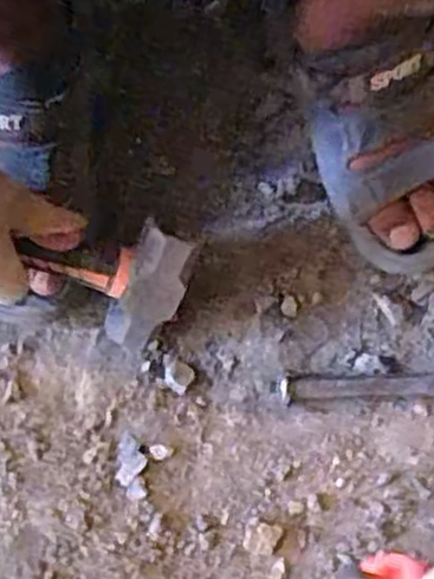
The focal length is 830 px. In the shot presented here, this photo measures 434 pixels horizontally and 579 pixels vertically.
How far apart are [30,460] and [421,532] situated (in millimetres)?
280

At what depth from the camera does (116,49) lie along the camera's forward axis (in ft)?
2.174

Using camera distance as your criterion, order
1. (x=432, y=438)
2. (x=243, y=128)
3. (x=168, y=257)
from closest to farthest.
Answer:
(x=168, y=257) < (x=432, y=438) < (x=243, y=128)

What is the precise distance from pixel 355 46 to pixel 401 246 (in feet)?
0.467

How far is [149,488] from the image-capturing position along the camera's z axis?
57.7cm

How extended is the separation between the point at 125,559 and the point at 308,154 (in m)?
0.336

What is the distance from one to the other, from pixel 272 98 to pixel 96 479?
0.316m

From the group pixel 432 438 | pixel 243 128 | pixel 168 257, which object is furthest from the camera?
pixel 243 128

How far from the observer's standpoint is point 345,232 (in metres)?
0.645

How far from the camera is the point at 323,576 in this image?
568 millimetres

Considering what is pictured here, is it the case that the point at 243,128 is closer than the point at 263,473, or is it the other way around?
the point at 263,473

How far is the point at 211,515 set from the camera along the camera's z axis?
1.895ft

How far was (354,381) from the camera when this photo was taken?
0.595 m

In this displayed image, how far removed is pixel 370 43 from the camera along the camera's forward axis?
581mm

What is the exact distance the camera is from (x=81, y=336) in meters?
0.611

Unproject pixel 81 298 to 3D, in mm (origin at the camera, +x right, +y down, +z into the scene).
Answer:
(-102, 7, 617)

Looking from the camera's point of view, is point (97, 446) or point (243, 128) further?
point (243, 128)

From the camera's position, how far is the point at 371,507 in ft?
1.912

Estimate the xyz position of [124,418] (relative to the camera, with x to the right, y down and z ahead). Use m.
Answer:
(-0.066, 0.093, 0.592)

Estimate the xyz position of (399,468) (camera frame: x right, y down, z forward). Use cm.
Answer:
(12.9, 12.7, 59.2)

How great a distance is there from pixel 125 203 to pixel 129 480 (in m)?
0.212

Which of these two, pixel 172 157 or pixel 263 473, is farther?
pixel 172 157

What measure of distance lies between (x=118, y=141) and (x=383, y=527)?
35.0 cm
